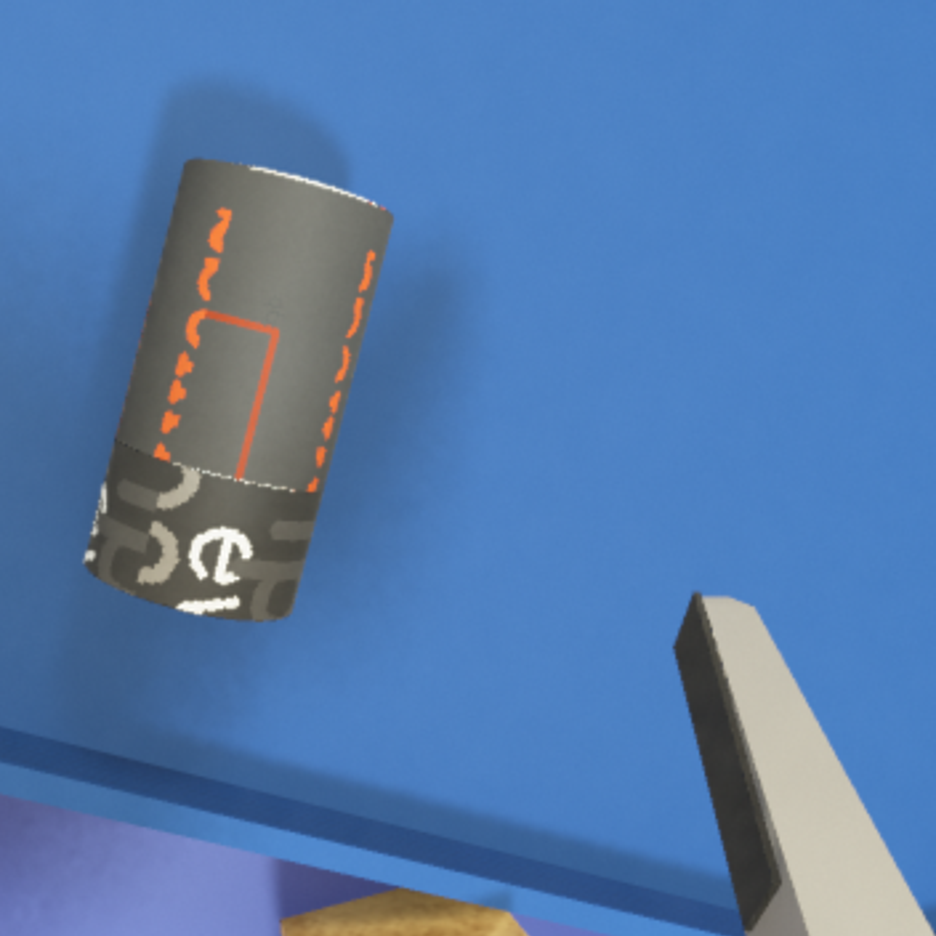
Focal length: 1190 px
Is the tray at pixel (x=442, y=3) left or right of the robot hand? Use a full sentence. The side of the gripper that the tray is on is the right.
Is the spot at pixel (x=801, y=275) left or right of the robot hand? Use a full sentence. The side of the gripper that the spot at pixel (x=801, y=275) is on is the right.
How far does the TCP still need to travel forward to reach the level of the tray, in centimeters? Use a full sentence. The axial distance from the jaws to the tray is 8.5 cm.
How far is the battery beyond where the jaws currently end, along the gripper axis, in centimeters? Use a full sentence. The along-axis distance from the fingertips to the battery works out to 2.9 cm.
